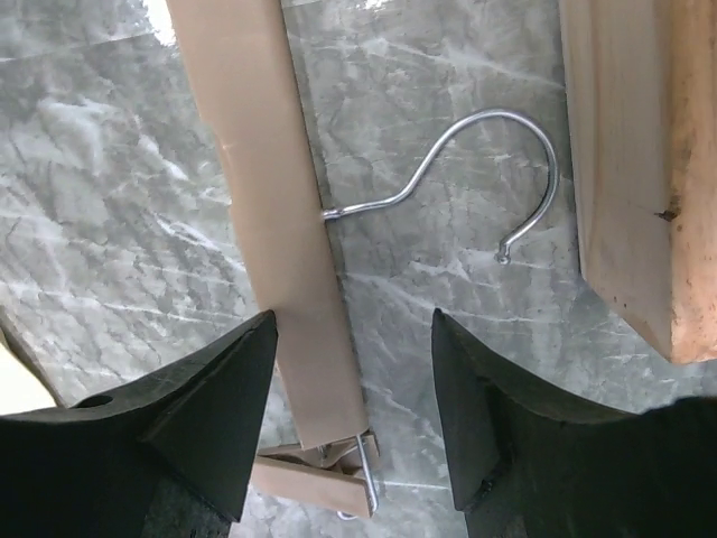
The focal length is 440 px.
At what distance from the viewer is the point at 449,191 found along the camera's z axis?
0.490ft

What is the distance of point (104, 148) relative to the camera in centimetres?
14.1

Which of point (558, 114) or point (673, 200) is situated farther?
point (558, 114)

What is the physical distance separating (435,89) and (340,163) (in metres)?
0.04

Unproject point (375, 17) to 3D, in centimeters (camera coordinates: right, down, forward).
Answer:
(0.3, -7.2, 12.7)

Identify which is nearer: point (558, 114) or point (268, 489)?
point (558, 114)

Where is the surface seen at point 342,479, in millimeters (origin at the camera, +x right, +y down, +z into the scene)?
(-10, 88, 182)

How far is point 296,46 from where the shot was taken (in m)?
0.13

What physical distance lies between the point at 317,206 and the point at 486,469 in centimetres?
9.8

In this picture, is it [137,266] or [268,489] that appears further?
[268,489]

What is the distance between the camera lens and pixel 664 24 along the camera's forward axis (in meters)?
0.09

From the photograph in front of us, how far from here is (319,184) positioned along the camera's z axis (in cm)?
14.7

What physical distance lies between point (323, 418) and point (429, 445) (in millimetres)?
53

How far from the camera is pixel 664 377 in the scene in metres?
0.19

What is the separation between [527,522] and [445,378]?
5.4 centimetres

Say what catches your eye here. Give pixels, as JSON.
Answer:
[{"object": "hanger bar", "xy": [275, 224]}, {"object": "wire hook", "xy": [494, 113]}]

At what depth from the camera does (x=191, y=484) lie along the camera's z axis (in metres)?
0.08

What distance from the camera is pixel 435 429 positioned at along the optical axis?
0.20 m
